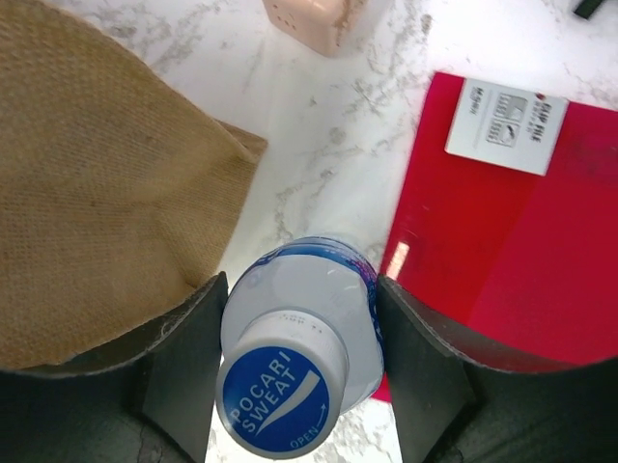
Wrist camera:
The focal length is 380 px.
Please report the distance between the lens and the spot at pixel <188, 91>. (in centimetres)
Looks like 29.6 centimetres.
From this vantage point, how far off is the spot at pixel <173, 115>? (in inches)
Somewhere near 6.6 inches.
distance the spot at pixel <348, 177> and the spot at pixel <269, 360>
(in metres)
0.204 metres or so.
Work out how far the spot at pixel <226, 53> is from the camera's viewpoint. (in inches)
Somewhere near 11.5 inches.
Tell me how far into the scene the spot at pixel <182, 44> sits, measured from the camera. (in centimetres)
The depth is 29.6 centimetres.
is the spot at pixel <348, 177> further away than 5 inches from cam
Yes
